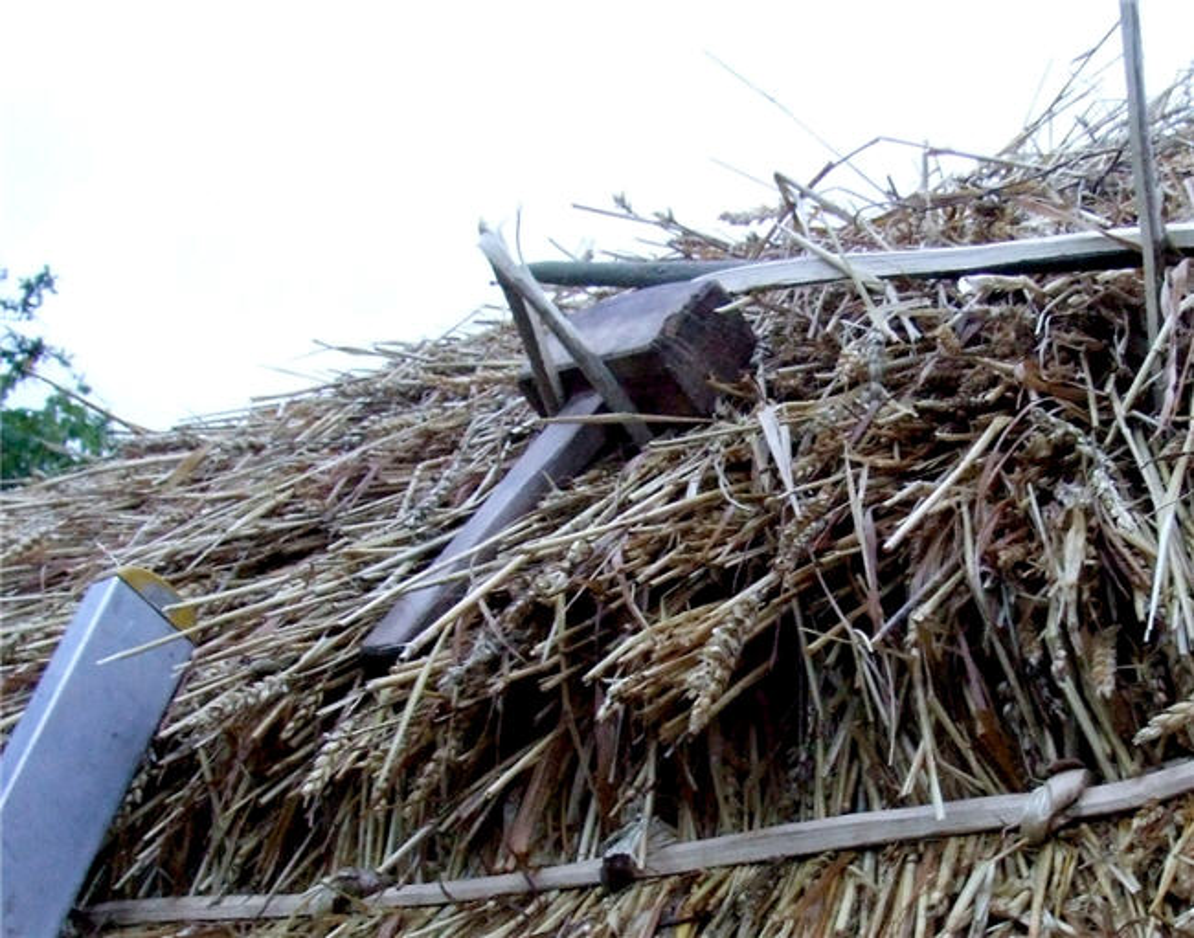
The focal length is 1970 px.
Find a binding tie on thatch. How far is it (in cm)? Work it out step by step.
Pixel: (1051, 804)
Edge pixels: (1024, 837), (1082, 770)
Apparent span = sqrt((1082 - 1024)^2 + (837 - 770)^2) = 89 px
True span: about 6.0 cm
Distance = focal length * true span / apparent span = 1970 * 6.0 / 89 = 132.8 cm
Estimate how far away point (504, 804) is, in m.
1.587
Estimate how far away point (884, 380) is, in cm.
160.6
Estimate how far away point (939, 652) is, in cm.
138.4
